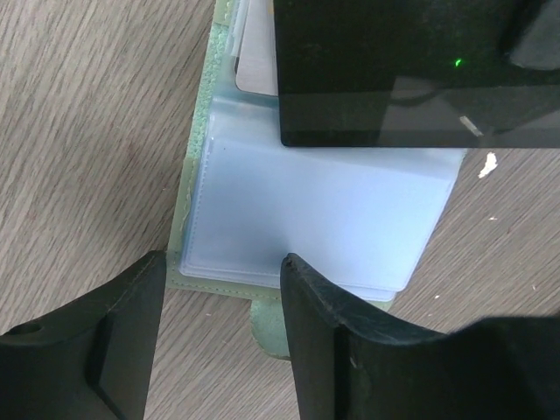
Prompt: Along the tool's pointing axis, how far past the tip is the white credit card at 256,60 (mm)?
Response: 29

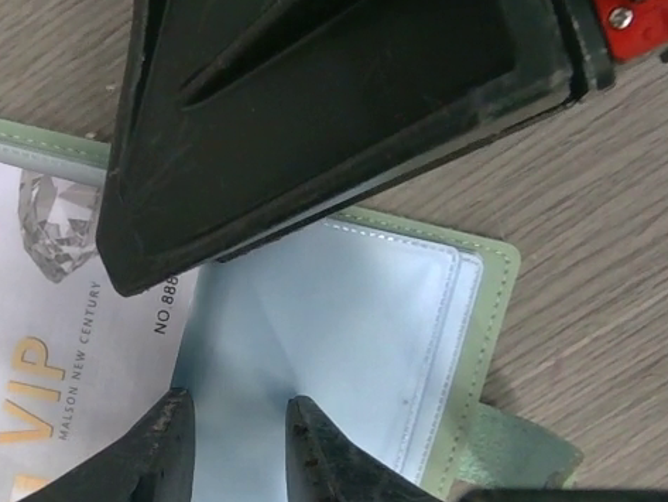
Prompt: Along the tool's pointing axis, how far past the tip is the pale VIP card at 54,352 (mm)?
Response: 8

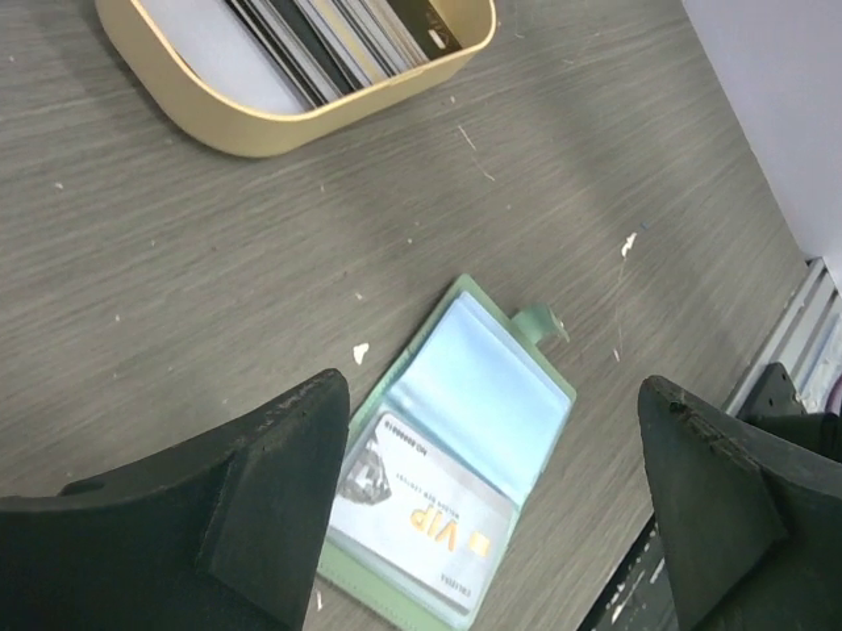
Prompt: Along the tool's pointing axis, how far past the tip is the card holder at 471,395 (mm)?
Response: 75

